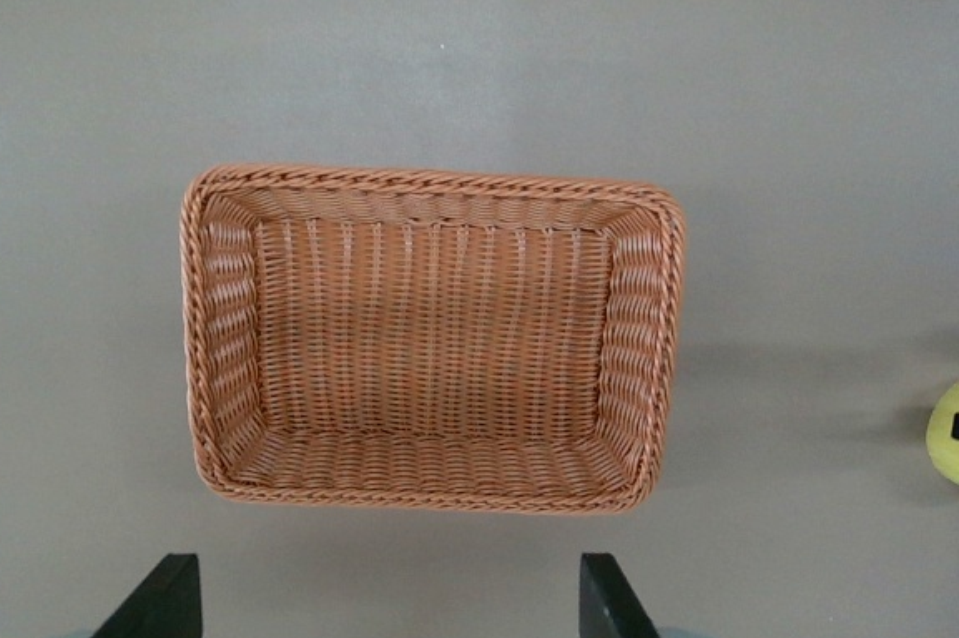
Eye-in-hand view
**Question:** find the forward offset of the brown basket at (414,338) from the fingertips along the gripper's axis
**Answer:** approx. 34.8 centimetres

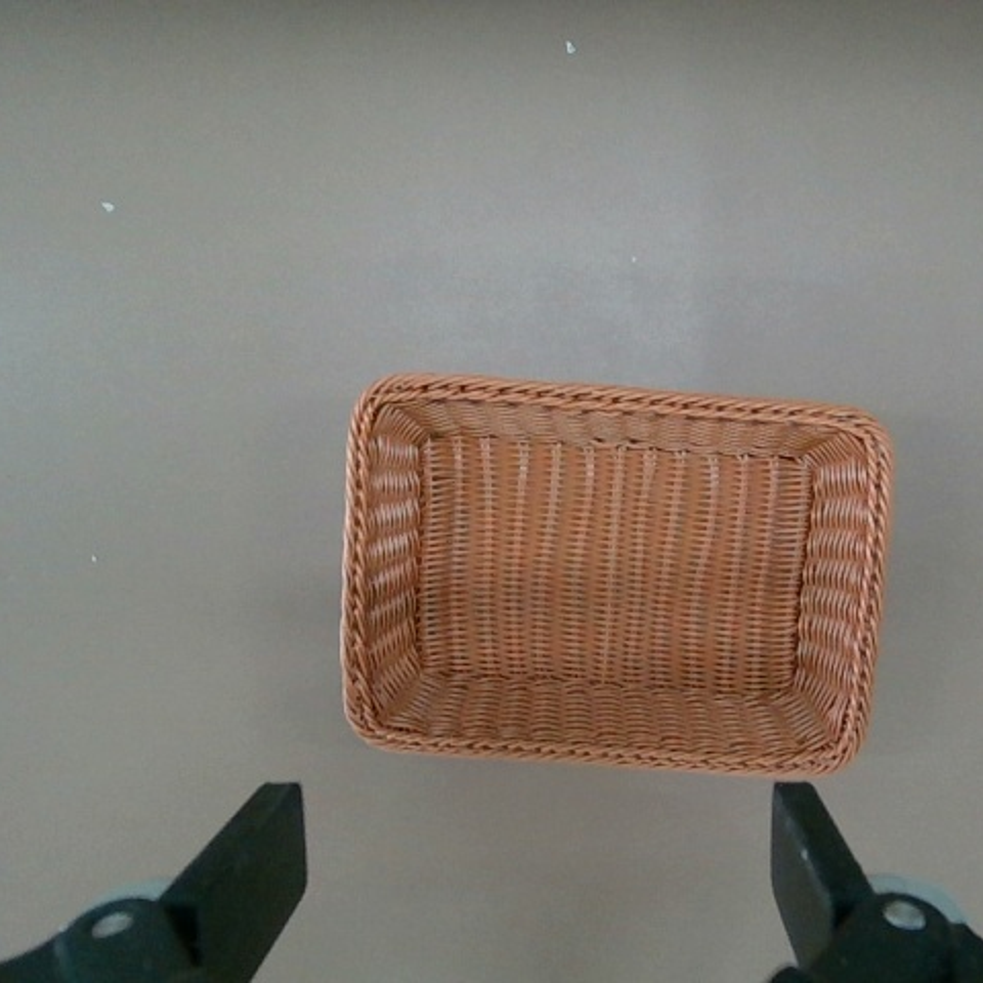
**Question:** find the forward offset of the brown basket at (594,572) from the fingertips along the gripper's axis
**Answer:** approx. 39.7 centimetres

